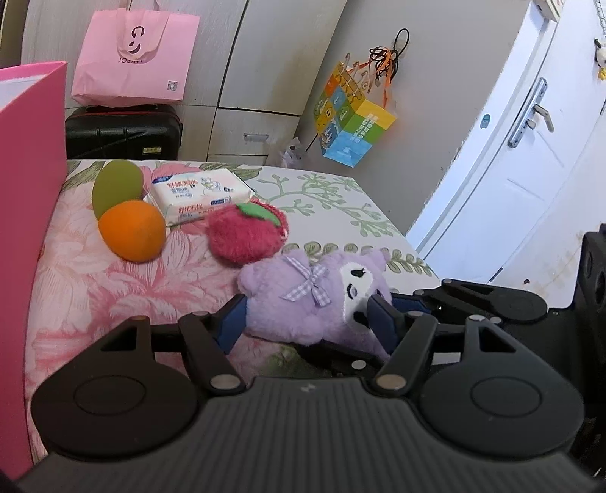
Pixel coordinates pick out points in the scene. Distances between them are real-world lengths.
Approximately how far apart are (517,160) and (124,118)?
107.7 centimetres

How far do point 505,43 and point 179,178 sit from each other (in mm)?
662

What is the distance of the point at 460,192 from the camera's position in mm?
635

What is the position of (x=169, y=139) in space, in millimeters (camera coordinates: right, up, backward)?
(-349, 241, -635)

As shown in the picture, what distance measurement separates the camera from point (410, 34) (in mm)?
601

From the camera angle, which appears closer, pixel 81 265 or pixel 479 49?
pixel 81 265

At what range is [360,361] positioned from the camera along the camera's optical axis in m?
0.134

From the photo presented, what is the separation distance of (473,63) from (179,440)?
719 mm

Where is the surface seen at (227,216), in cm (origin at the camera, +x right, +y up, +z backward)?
(-5.2, 1.2, -18.3)

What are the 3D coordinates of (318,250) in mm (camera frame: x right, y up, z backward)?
(11, -14, -248)

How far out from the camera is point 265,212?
19.5cm

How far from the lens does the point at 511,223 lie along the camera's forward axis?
0.881 m

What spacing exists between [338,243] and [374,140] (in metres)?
0.520

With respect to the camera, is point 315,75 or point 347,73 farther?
point 315,75

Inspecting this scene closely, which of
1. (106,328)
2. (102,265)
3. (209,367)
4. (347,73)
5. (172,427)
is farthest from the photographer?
(347,73)

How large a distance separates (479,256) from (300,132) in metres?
0.873

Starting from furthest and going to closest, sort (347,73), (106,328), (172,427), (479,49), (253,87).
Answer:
(253,87), (347,73), (479,49), (106,328), (172,427)

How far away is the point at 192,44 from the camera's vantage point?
1.884 feet

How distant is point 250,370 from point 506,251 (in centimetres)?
134.2

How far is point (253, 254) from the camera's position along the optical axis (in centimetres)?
17.8

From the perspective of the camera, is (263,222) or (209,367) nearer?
(209,367)

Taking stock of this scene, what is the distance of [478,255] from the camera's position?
37.69 inches

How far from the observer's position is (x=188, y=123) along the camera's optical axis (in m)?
0.845
